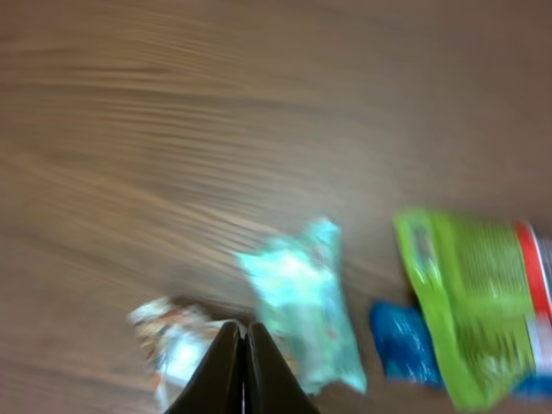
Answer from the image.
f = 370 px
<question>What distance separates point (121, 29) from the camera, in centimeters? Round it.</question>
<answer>37 centimeters or so.</answer>
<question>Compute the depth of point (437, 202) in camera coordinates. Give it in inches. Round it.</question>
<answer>Point (437, 202) sits about 13 inches away.</answer>
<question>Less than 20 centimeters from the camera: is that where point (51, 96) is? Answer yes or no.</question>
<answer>no</answer>
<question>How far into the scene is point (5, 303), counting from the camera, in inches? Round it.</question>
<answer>Roughly 14 inches.</answer>
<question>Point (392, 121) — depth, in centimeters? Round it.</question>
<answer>Approximately 34 centimeters.</answer>
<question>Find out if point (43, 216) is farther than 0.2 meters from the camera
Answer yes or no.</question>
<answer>yes</answer>
